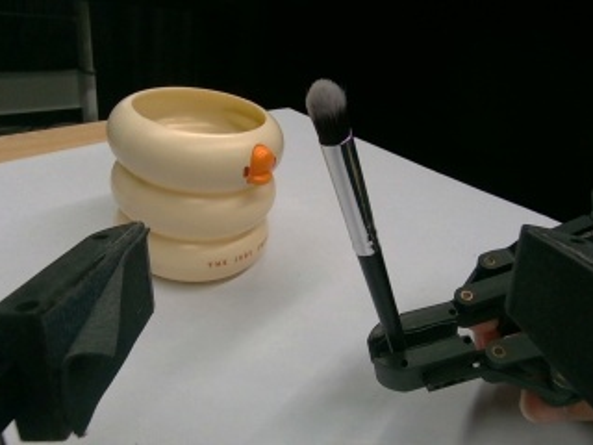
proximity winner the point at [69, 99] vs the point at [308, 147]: The point at [308, 147].
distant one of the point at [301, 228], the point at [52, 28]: The point at [52, 28].
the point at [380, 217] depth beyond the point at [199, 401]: 7.1 inches.
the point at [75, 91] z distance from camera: 60.2 inches.
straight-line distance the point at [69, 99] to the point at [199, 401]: 65.9 inches.
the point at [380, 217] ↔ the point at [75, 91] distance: 61.9 inches.
